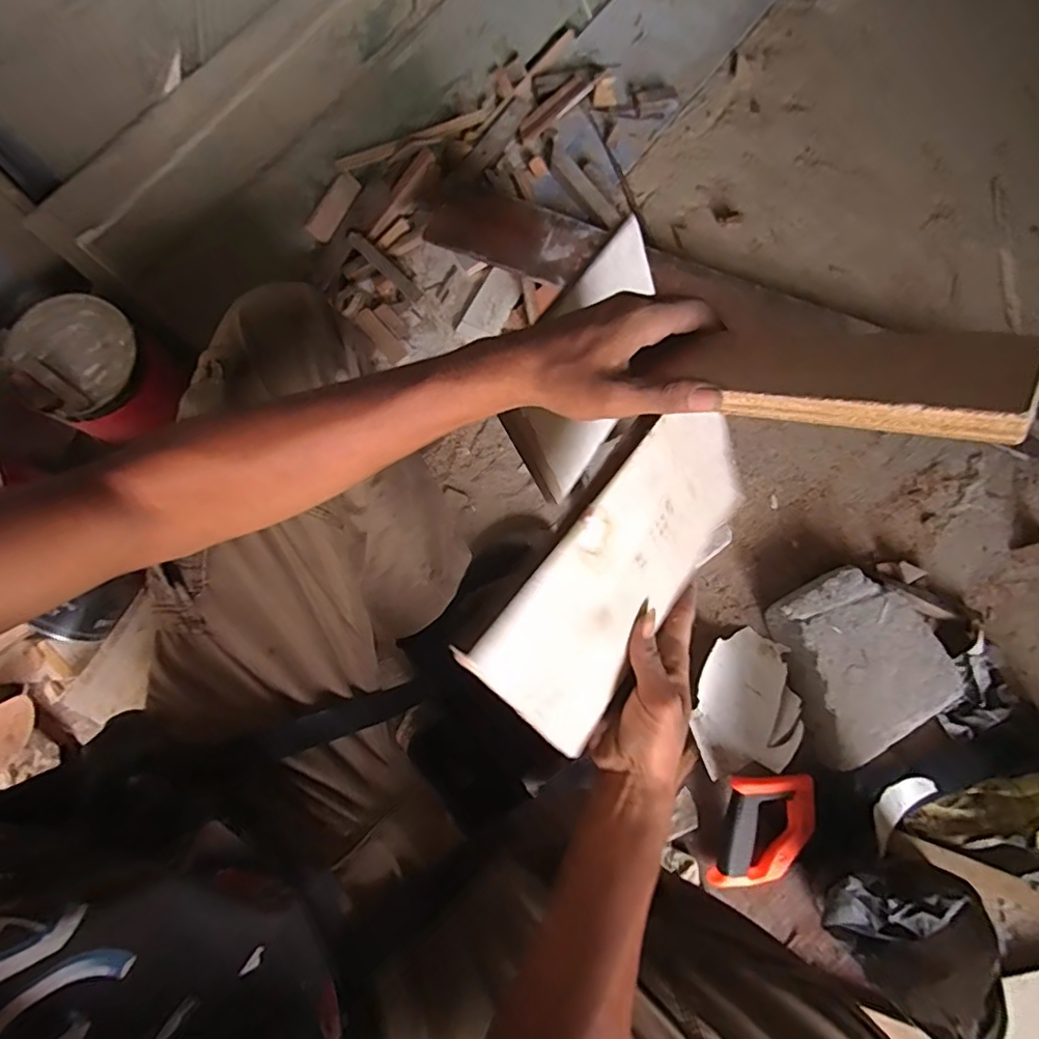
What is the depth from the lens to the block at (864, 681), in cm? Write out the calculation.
Edge pixels: (806, 583), (900, 740)
Physical span across the line of sight ≈ 23.4 cm
Apparent span = √((900 − 806)² + (740 − 583)²) = 183 px
Focal length ≈ 580 px
Distance = focal length × physical span / apparent span = 580 × 23.4 / 183 = 74.2 cm
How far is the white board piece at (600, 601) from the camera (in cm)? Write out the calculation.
Edge pixels: (709, 414), (514, 721)
Physical span across the line of sight ≈ 24.5 cm
Apparent span = √((709 − 514)² + (721 − 414)²) = 364 px
Distance = focal length × physical span / apparent span = 580 × 24.5 / 364 = 39.0 cm
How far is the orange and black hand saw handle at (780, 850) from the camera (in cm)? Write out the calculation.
Edge pixels: (759, 776), (759, 886)
Physical span across the line of sight ≈ 12.6 cm
Apparent span = 886 − 776 = 110 px
Distance = focal length × physical span / apparent span = 580 × 12.6 / 110 = 66.4 cm
